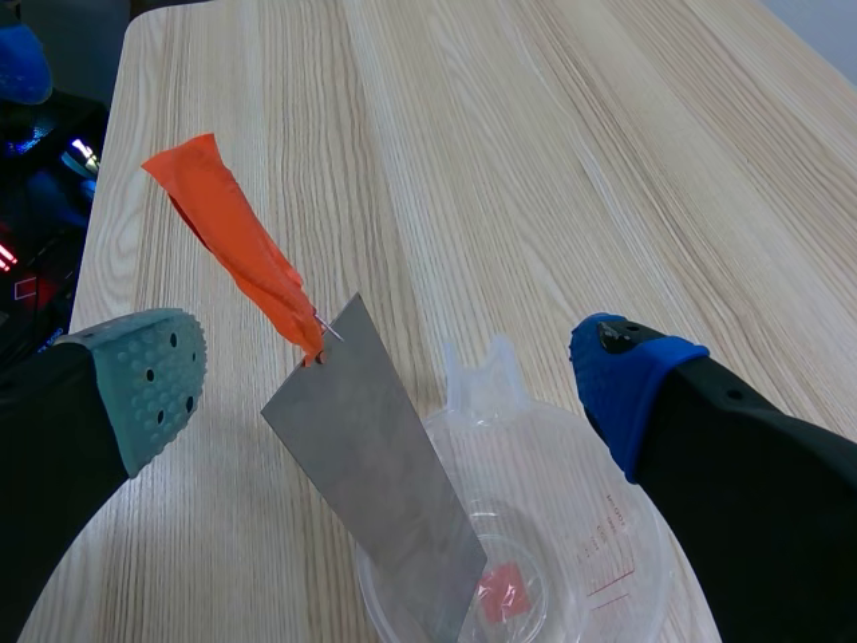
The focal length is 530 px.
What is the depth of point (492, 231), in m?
0.339
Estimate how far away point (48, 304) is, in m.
0.876
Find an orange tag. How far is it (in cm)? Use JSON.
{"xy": [204, 190], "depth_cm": 11.0}
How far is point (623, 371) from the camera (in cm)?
9.9
